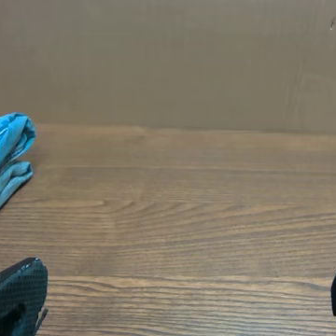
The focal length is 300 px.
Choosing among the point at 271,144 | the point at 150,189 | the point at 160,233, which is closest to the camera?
the point at 160,233

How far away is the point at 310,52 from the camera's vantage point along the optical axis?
542 millimetres

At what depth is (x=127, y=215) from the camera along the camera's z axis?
0.38 m

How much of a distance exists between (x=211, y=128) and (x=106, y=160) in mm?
233

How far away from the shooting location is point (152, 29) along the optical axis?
534 mm

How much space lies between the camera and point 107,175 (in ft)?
1.51

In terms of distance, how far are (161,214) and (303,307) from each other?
0.19m

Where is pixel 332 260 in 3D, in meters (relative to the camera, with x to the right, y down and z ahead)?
(0.181, 0.101, 0.317)

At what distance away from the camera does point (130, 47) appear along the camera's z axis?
550mm

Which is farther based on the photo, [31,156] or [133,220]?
[31,156]

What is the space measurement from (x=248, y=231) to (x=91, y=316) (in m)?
0.19

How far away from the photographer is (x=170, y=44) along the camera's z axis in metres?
0.55

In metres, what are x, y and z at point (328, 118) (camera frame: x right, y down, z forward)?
(0.333, -0.102, 0.603)

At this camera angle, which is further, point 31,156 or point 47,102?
point 47,102

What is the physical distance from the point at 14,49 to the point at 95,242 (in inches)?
16.22

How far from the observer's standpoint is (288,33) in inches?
20.78

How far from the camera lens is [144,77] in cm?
57.6
